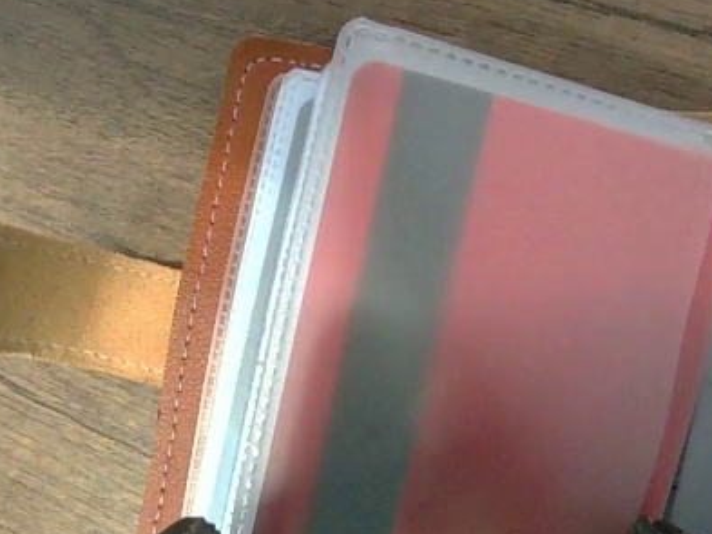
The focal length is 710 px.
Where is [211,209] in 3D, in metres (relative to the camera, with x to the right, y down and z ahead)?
(-0.024, -0.010, 0.121)

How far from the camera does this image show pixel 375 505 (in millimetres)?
87

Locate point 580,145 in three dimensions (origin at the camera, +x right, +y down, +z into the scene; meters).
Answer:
(0.028, -0.015, 0.086)

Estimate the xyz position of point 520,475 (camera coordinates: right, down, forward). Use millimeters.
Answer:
(21, 26, 87)

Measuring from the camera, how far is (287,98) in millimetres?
113

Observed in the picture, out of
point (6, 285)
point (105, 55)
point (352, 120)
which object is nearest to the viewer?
point (352, 120)

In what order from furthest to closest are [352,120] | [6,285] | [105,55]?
1. [105,55]
2. [6,285]
3. [352,120]

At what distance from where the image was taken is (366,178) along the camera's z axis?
0.085 metres

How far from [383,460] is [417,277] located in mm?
23

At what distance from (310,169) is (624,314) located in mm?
43

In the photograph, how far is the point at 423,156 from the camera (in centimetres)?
8.5

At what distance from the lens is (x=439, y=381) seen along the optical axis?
0.086m

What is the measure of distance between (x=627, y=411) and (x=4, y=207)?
0.402 ft

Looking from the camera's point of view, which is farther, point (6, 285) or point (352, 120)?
point (6, 285)

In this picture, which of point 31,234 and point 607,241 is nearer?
point 607,241

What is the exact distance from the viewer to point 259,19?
0.129 meters

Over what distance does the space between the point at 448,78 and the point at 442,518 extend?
5.4 cm

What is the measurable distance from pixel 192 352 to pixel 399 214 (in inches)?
2.07

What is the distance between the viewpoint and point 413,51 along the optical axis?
0.278 ft

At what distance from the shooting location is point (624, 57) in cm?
10.8

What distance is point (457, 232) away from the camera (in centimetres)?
8.5

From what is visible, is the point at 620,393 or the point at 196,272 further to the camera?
the point at 196,272

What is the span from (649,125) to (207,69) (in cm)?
8.0
